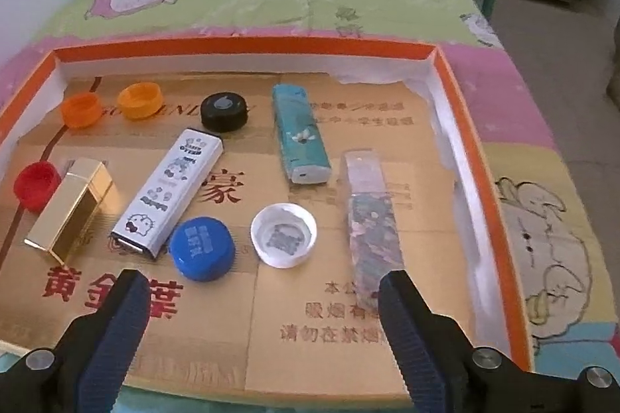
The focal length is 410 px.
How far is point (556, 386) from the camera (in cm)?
6.3
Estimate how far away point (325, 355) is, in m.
0.160
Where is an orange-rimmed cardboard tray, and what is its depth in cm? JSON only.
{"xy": [249, 45], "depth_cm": 28.0}
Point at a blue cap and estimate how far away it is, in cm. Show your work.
Position in the image: (204, 247)
Opposite edges: (188, 220), (217, 279)
Size in pixels = √((217 − 188)² + (279 − 220)²) = 66 px
Real size ≈ 3.1 cm
Depth = focal length × real size ÷ size in pixels = 410 × 3.1 ÷ 66 = 19.3 cm
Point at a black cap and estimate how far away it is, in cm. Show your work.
Position in the image: (224, 111)
Opposite edges: (200, 113), (247, 113)
Size in pixels = 247 − 200 = 47 px
Real size ≈ 3.0 cm
Depth = focal length × real size ÷ size in pixels = 410 × 3.0 ÷ 47 = 26.2 cm
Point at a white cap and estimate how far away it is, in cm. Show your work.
Position in the image: (283, 234)
Opposite edges: (250, 236), (316, 236)
Size in pixels = 316 − 250 = 66 px
Real size ≈ 3.1 cm
Depth = focal length × real size ÷ size in pixels = 410 × 3.1 ÷ 66 = 19.3 cm
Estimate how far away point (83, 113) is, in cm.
26.1
